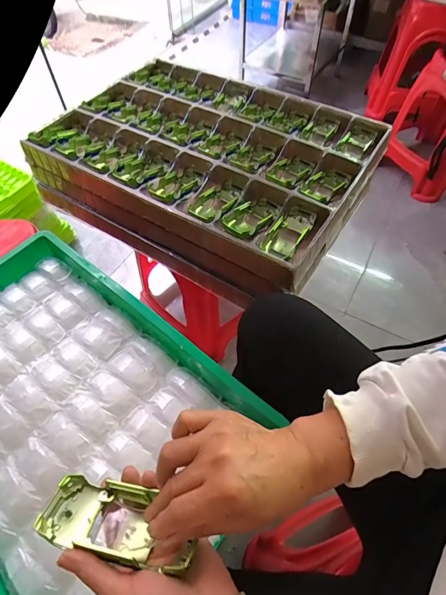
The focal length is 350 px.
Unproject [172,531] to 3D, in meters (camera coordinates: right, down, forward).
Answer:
(-0.037, 0.172, 0.258)

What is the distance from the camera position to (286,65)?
8.025 feet

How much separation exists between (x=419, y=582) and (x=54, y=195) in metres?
0.912

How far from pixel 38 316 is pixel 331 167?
2.028 feet

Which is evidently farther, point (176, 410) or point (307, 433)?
point (176, 410)

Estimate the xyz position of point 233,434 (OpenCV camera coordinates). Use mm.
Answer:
(8, 106, 274)

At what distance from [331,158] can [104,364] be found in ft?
1.886

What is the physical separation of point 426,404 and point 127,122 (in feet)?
2.530

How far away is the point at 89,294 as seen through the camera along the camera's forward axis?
61.7cm

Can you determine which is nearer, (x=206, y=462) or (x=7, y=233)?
(x=206, y=462)

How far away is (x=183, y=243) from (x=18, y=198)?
30.54 inches

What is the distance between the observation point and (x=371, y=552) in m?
0.387

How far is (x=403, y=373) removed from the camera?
31.0 centimetres

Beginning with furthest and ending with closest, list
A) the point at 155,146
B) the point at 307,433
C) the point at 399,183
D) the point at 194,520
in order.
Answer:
the point at 399,183 > the point at 155,146 > the point at 307,433 > the point at 194,520

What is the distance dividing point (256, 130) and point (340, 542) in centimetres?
77.4

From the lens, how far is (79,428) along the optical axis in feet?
1.564

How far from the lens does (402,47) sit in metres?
1.723

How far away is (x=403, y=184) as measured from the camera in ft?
5.014

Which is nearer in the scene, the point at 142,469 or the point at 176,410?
the point at 142,469

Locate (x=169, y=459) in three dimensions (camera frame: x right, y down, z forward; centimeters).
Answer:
(-4.1, 12.5, 27.2)

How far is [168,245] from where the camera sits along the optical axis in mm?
680

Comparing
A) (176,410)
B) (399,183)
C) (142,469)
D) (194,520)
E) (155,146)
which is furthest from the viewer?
(399,183)

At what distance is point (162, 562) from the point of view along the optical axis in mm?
283
